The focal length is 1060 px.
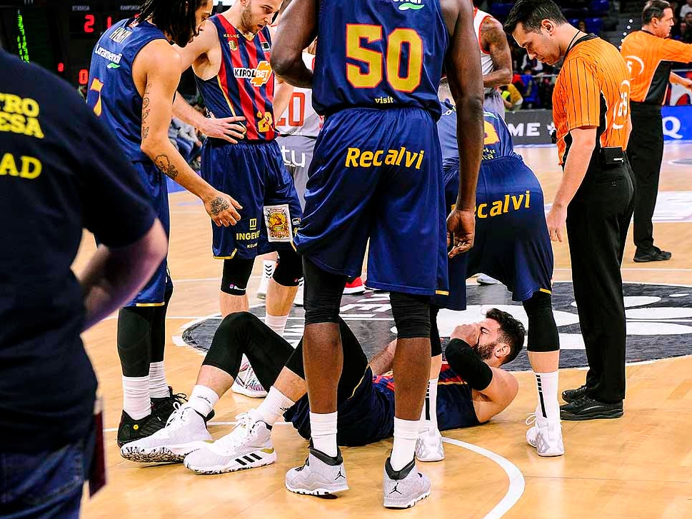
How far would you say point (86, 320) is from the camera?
178 cm

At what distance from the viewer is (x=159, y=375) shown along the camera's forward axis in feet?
15.3

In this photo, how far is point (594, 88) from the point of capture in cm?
438

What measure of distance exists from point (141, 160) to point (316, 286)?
1.12 metres

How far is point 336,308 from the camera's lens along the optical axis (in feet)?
12.2

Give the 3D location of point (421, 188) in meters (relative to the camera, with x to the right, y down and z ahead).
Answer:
(0.26, -0.24, 3.62)

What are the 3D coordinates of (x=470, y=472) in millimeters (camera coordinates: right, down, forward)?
(464, 795, 3964)

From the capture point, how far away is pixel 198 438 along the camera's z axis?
419 centimetres

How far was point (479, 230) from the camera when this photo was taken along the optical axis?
4.22 m

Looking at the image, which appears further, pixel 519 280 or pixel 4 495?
pixel 519 280

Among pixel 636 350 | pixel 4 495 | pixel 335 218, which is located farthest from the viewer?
pixel 636 350

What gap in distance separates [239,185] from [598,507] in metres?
2.60

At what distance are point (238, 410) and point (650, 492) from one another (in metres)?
2.05

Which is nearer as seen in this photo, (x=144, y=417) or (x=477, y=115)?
(x=477, y=115)

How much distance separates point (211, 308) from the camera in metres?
7.43

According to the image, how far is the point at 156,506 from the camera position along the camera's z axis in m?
3.68

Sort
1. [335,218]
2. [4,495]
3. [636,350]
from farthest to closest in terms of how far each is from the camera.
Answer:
[636,350] → [335,218] → [4,495]

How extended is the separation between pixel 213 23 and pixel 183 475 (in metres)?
2.41

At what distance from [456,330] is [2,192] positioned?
126 inches

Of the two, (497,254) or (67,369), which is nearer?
(67,369)

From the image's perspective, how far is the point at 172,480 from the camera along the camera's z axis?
3.98m

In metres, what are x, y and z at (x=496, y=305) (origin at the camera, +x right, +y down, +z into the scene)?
(1.03, 0.31, 7.23)

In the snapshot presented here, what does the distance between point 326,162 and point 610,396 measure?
181 cm
